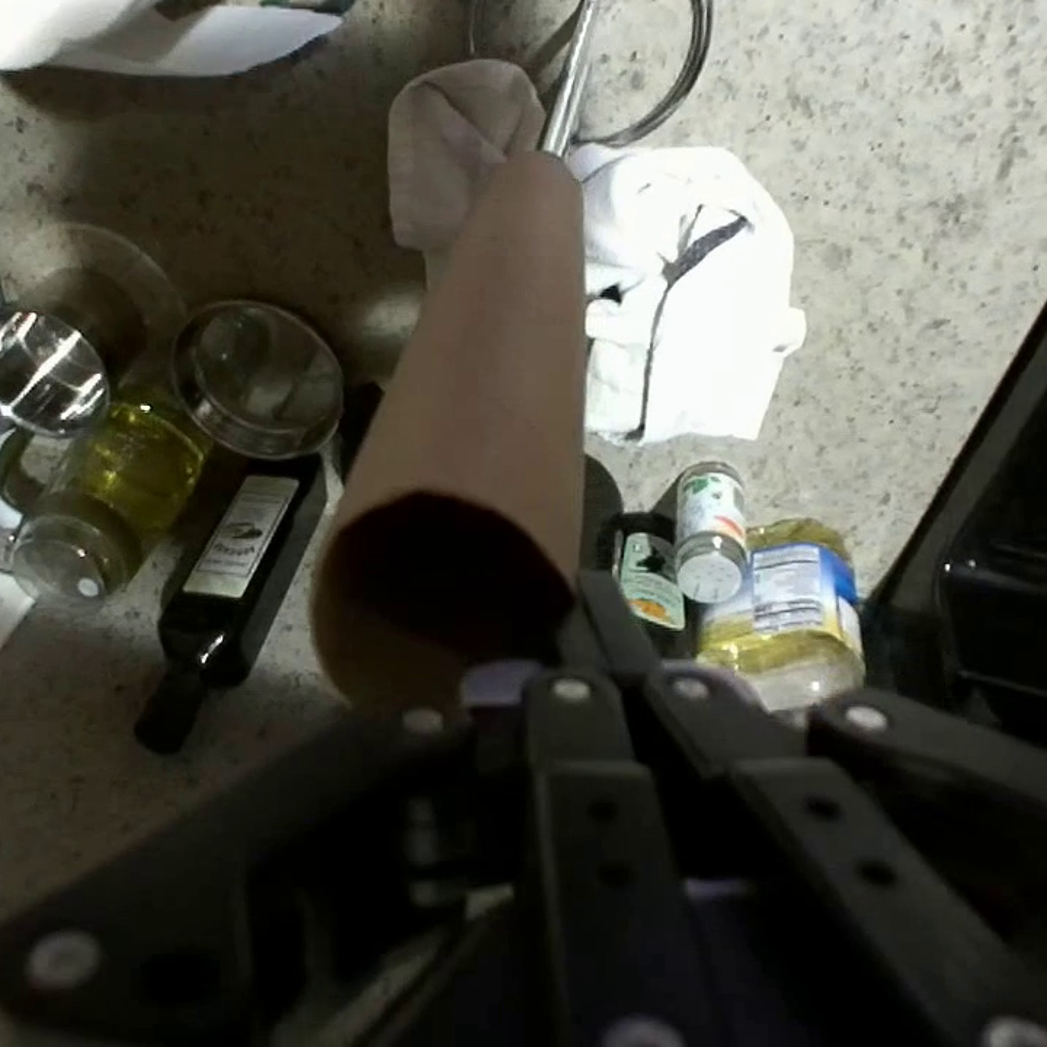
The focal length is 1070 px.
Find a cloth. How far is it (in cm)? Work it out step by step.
Location: (468, 114)
Edges: (391, 221), (508, 64)
Apparent size = √((508 − 391)² + (221 − 64)²) = 196 px
Real size ≈ 11.5 cm
Depth = focal length × real size ÷ apparent size = 1070 × 11.5 ÷ 196 = 62.8 cm
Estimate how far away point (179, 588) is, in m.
0.709
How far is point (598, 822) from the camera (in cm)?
9.6
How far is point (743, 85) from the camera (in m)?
0.590
